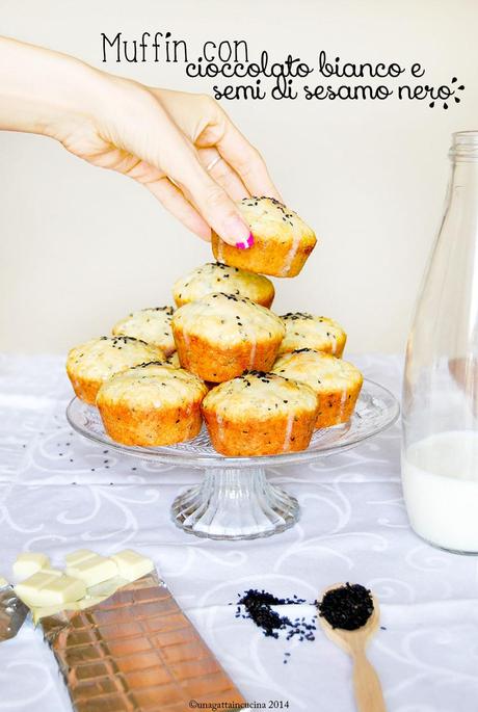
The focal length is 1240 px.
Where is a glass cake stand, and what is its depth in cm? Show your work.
Position in the image: (244, 478)
Edges: (82, 434), (397, 416)
Apparent size = √((397 - 82)² + (434 - 416)²) = 316 px
Real size ≈ 20.2 cm
Distance from the camera = focal length × real size / apparent size = 1240 × 20.2 / 316 = 79.3 cm
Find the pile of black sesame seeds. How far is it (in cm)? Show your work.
Position in the image: (272, 618)
Edges: (238, 596), (314, 638)
Apparent size = √((314 - 238)² + (638 - 596)²) = 87 px
Real size ≈ 4.8 cm
Distance from the camera = focal length × real size / apparent size = 1240 × 4.8 / 87 = 68.4 cm
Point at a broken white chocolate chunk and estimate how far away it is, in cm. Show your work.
Position in the image: (50, 588)
Edges: (15, 589), (85, 587)
Apparent size = √((85 - 15)² + (589 - 587)²) = 70 px
Real size ≈ 3.8 cm
Distance from the camera = focal length × real size / apparent size = 1240 × 3.8 / 70 = 67.3 cm
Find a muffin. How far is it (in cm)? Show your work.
Position in the image: (260, 415)
Edges: (204, 418), (316, 412)
Apparent size = √((316 - 204)² + (418 - 412)²) = 112 px
Real size ≈ 6.9 cm
Distance from the camera = focal length × real size / apparent size = 1240 × 6.9 / 112 = 76.4 cm
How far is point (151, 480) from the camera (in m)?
0.862
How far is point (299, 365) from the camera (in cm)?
81.9
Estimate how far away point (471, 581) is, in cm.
71.0
